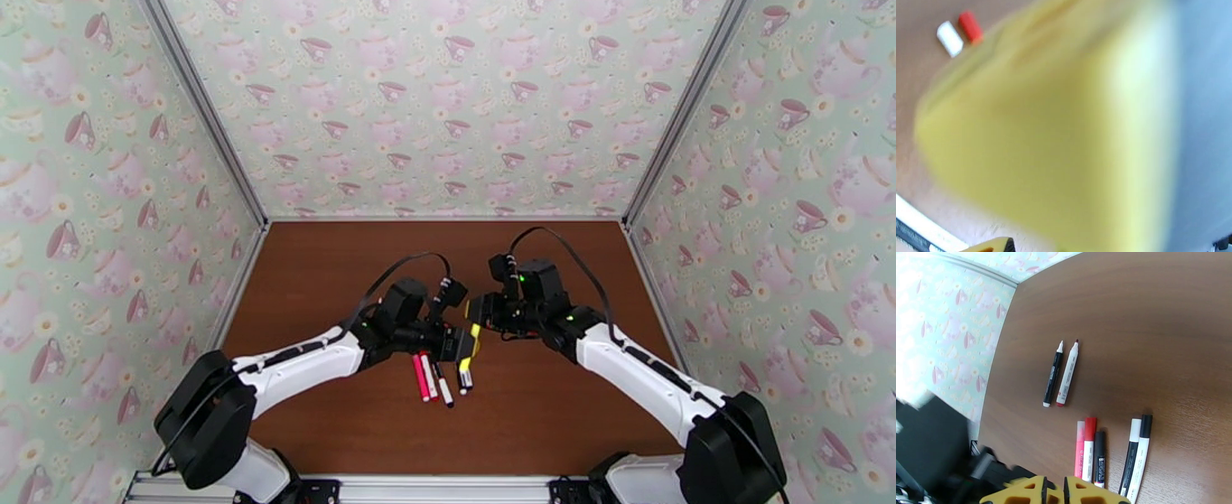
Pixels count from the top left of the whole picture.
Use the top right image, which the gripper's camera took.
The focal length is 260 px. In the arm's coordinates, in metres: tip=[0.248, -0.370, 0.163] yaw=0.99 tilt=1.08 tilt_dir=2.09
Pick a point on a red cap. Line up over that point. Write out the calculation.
Red cap: at (969, 27)
Going straight down, the gripper lands at: (944, 227)
Error right in the image ≈ -0.010 m (measured parallel to the ground, though from here the point appears right of the landing spot)
Error up in the image ≈ 0.204 m
Image right, in the arm's axes = (cos(yaw), sin(yaw)) = (cos(0.99), sin(0.99)) = (0.549, 0.836)
Image up, in the arm's axes = (-sin(yaw), cos(yaw)) = (-0.836, 0.549)
Move = error right * image right + error up * image up = -0.010 * (0.549, 0.836) + 0.204 * (-0.836, 0.549) = (-0.176, 0.104) m
New position = tip + move = (0.248, -0.370) + (-0.176, 0.104) = (0.072, -0.266) m
Distance to move = sqrt((-0.176)^2 + 0.104^2) = 0.204 m
Already lined up (within 0.02 m)? 0.204 >= 0.02, so no
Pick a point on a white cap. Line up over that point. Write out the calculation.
White cap: at (951, 39)
Going straight down, the gripper lands at: (944, 227)
Error right in the image ≈ -0.027 m (measured parallel to the ground, though from here the point appears right of the landing spot)
Error up in the image ≈ 0.177 m
Image right, in the arm's axes = (cos(yaw), sin(yaw)) = (cos(0.99), sin(0.99)) = (0.549, 0.836)
Image up, in the arm's axes = (-sin(yaw), cos(yaw)) = (-0.836, 0.549)
Move = error right * image right + error up * image up = -0.027 * (0.549, 0.836) + 0.177 * (-0.836, 0.549) = (-0.163, 0.075) m
New position = tip + move = (0.248, -0.370) + (-0.163, 0.075) = (0.085, -0.295) m
Distance to move = sqrt((-0.163)^2 + 0.075^2) = 0.179 m
Already lined up (within 0.02 m)? 0.179 >= 0.02, so no
